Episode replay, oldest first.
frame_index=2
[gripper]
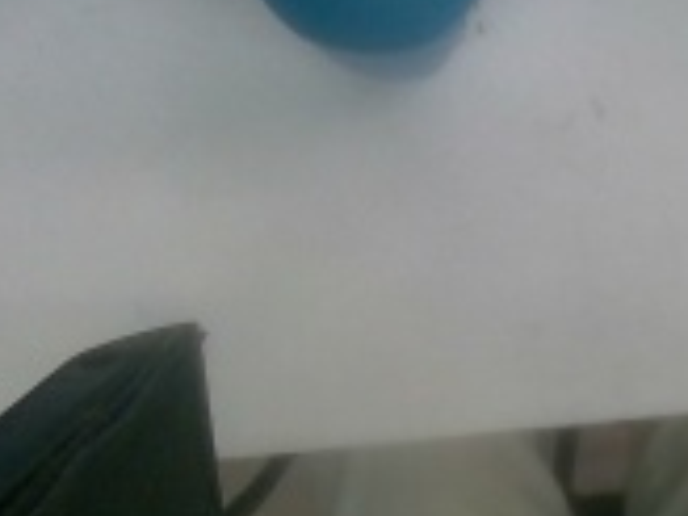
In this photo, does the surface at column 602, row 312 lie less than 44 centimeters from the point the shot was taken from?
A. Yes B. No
A
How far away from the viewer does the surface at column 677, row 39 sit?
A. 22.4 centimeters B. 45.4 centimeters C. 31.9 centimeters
C
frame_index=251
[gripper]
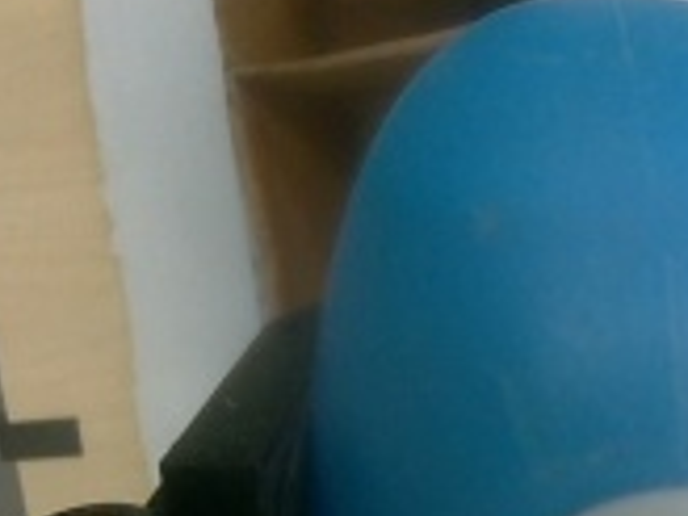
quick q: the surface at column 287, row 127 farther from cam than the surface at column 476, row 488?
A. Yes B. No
A
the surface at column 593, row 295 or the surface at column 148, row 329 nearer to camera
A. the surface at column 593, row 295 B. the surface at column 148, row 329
A
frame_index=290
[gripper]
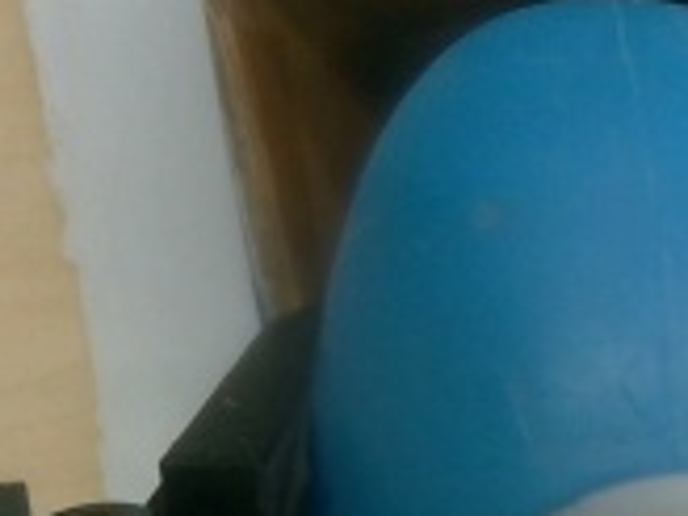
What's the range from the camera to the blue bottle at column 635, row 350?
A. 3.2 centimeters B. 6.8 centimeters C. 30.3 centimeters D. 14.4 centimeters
B
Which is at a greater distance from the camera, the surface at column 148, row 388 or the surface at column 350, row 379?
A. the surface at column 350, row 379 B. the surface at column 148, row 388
B
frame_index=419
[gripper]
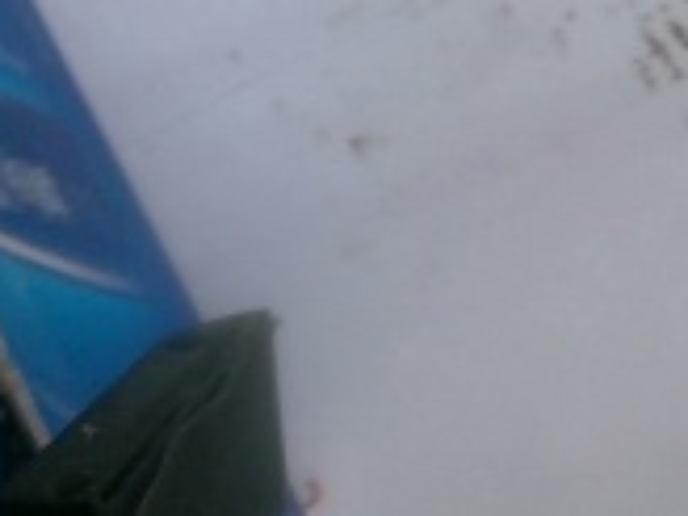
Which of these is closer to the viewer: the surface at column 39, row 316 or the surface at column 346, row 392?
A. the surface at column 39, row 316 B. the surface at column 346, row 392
A
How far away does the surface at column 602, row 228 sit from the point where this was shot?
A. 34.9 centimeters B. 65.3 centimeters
A
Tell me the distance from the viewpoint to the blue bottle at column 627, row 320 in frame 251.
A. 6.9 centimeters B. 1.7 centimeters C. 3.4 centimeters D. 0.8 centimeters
A
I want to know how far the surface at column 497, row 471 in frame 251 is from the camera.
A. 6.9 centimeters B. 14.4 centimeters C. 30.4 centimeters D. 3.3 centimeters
A
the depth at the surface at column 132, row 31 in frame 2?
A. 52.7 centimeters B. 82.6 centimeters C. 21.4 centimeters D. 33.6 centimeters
D
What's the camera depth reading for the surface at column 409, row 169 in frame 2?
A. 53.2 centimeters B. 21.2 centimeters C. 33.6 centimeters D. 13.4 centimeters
C
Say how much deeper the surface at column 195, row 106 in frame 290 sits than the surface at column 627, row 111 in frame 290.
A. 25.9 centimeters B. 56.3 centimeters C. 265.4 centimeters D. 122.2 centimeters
A
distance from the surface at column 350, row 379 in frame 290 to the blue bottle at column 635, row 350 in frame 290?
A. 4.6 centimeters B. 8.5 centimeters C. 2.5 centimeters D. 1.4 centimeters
C
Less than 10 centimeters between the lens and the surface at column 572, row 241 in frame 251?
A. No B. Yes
B
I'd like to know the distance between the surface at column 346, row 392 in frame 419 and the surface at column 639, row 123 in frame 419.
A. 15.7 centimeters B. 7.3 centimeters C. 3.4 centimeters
A
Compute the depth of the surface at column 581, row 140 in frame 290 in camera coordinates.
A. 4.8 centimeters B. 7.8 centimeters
B
